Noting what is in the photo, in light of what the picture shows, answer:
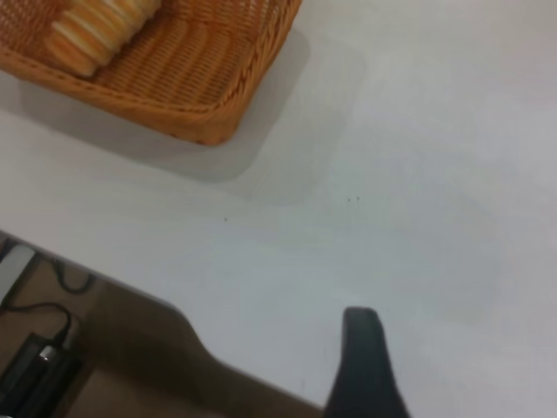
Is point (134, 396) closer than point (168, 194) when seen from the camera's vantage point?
No

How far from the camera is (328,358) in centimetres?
39.9

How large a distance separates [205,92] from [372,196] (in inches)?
7.03

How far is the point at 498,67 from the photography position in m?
0.526

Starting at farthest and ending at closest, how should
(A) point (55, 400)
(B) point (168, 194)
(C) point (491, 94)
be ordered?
1. (A) point (55, 400)
2. (C) point (491, 94)
3. (B) point (168, 194)

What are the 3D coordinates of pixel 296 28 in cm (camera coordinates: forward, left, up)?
(54.7, -2.3, 19.0)

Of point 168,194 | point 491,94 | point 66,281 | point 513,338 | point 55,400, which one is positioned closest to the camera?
point 513,338

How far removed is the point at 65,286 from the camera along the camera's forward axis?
1.257m

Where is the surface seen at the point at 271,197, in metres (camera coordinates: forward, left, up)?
(0.458, 0.003, 0.014)

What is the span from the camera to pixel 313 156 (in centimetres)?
47.8

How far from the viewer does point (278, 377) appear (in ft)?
1.290

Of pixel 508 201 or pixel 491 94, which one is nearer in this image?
pixel 508 201

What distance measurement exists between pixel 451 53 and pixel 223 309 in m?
0.341

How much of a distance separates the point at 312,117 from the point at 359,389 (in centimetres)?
42.3

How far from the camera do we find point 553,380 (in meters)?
0.394

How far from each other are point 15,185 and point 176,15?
225 mm

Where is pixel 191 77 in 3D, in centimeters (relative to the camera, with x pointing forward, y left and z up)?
(49.5, 7.7, 12.6)

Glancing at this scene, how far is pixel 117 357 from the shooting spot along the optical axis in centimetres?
118.6

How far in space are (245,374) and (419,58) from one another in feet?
1.139

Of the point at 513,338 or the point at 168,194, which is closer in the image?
the point at 513,338

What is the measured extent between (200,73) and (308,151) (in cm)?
12.6

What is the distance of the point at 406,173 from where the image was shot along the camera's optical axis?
0.471 m

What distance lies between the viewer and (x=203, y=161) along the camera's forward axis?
474mm
